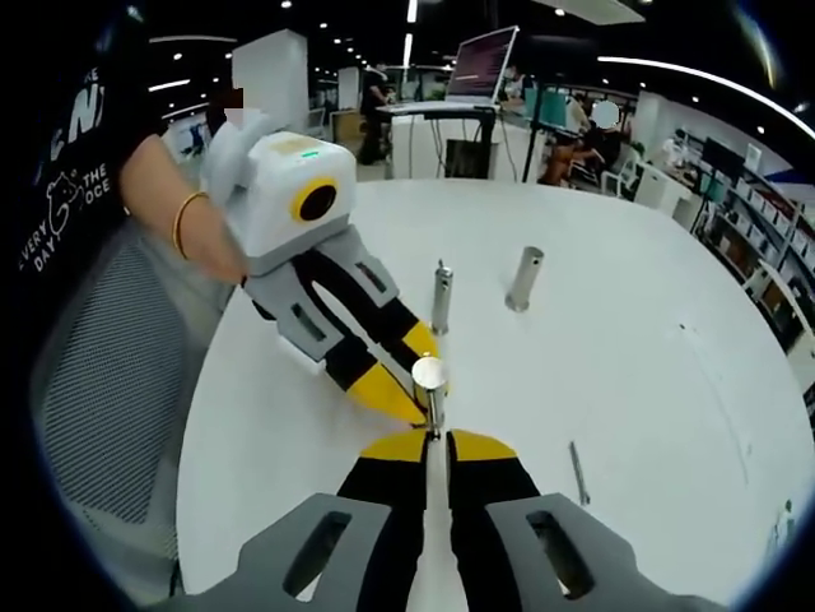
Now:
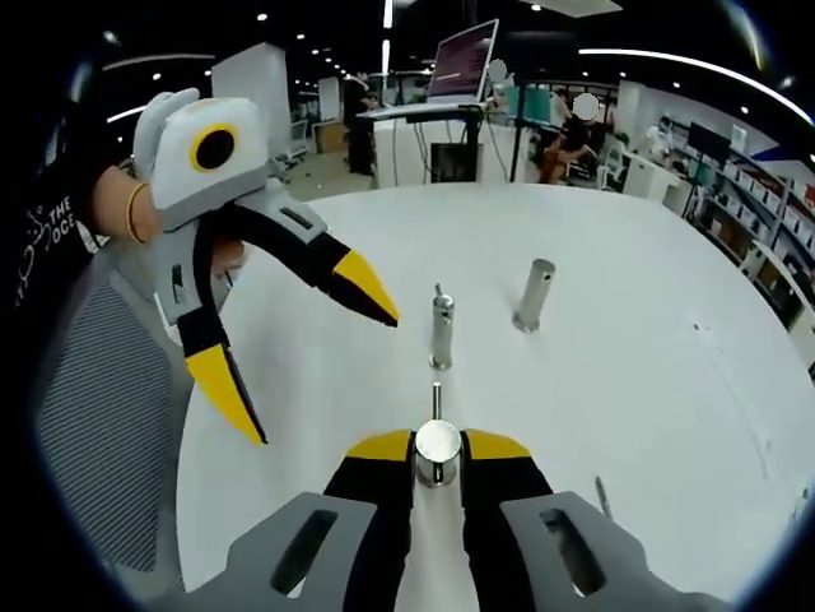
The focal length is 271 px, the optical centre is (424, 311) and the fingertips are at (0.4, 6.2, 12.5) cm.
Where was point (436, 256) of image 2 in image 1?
[442, 241]
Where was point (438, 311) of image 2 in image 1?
[439, 280]
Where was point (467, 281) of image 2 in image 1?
[469, 263]
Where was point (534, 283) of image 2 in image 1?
[524, 267]
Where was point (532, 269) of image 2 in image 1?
[524, 255]
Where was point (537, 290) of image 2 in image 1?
[527, 273]
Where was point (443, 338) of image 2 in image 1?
[442, 305]
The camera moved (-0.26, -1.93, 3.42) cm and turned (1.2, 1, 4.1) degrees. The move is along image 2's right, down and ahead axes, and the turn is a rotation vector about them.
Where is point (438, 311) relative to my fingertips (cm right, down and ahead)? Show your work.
In image 1: (439, 280)
Lens distortion: small
With the camera's turn undone = (439, 280) rotated by (-1.2, -1, -4.1) degrees = (432, 285)
Parallax in y = 285 − 311 = -26 px
Pixels from centre = 285 − 311 = -26 px
Depth = (focal length × move down − pixels from centre × move ahead) ÷ parallax = (271 × (-1.93) − (-26) × 3.42) ÷ (-26) = (-523.03 − (-88.92)) ÷ (-26) = -434.11 ÷ (-26) = 16.7 cm
Right of the camera = (x − centre x) × depth ÷ focal length = (438 − 424) × 16.7 ÷ 271 = 0.9 cm
Down from the camera = (y − centre y) × depth ÷ focal length = (311 − 311) × 16.7 ÷ 271 = 0.0 cm
From the fingertips = (right, down, depth) − fingertips = (0.9, 0.0, 16.7) − (0.4, 6.2, 12.5) = (0.5, -6.2, 4.2) cm
Between the fingers? no
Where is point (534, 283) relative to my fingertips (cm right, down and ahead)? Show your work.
In image 1: (524, 267)
Lens distortion: small
With the camera's turn undone = (524, 267) rotated by (-1.2, -1, -4.1) degrees = (515, 266)
Parallax in x = 515 − 534 = -19 px
Pixels from centre = 515 − 424 = 91 px
Depth = (focal length × move right − pixels from centre × move ahead) ÷ parallax = (271 × (-0.26) − 91 × 3.42) ÷ (-19) = (-70.46 − 311.22) ÷ (-19) = -381.68 ÷ (-19) = 20.1 cm
Right of the camera ≈ 8.6 cm
Down from the camera ≈ -2.2 cm
From the fingertips = (right, down, depth) − fingertips = (8.6, -2.2, 20.1) − (0.4, 6.2, 12.5) = (8.2, -8.4, 7.6) cm
Between the fingers? no
